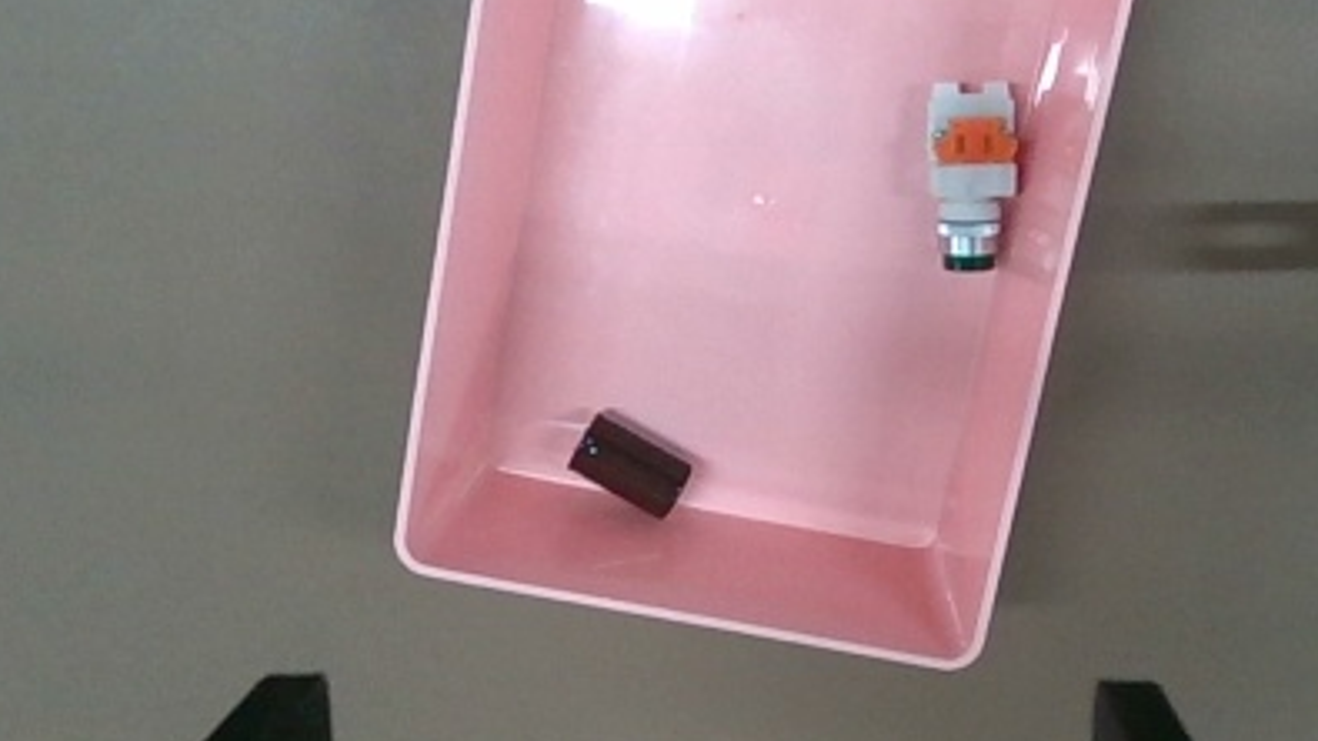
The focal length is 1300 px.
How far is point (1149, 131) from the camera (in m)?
0.589
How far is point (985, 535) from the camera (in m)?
0.536
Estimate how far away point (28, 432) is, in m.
0.612
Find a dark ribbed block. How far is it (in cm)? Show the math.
Position in the image: (628, 462)
Opposite edges: (581, 436), (680, 492)
Apparent span = sqrt((680 - 581)^2 + (492 - 436)^2) = 114 px
Physical span: about 5.3 cm
Distance = focal length * physical span / apparent span = 1300 * 5.3 / 114 = 60.4 cm
